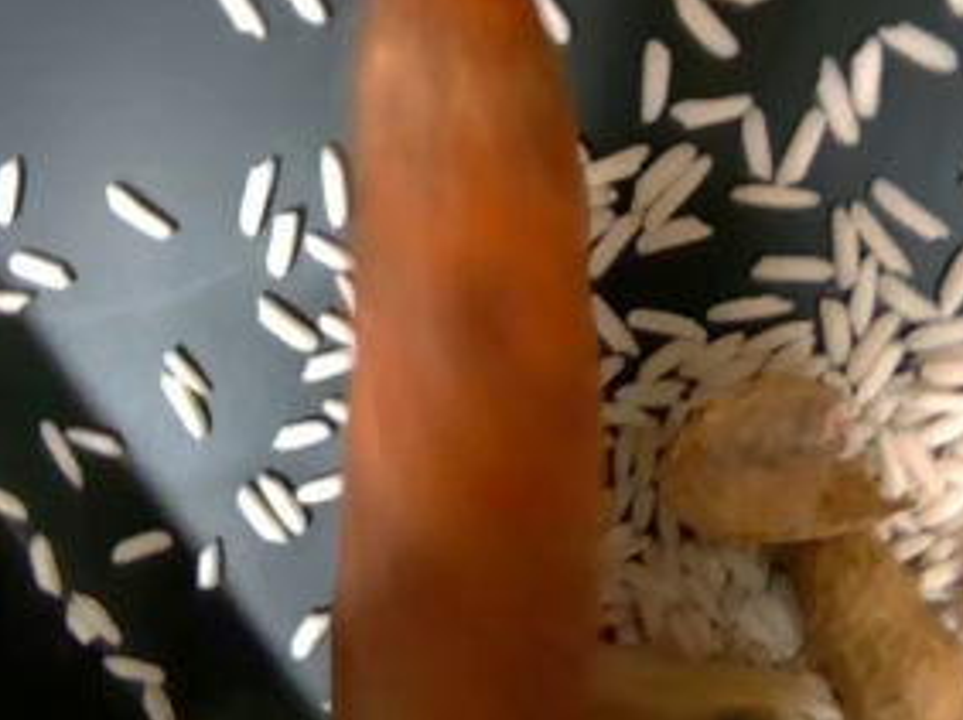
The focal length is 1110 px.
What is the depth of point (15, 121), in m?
0.10
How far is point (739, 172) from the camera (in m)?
0.09
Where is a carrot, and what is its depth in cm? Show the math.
Pixel: (462, 646)
Edge pixels: (352, 389), (594, 404)
Size in pixels = √((594 − 352)² + (404 − 389)²) = 242 px
True size ≈ 1.8 cm
Distance from the camera = focal length × true size ÷ size in pixels = 1110 × 1.8 ÷ 242 = 8.3 cm
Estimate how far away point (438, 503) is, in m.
0.08
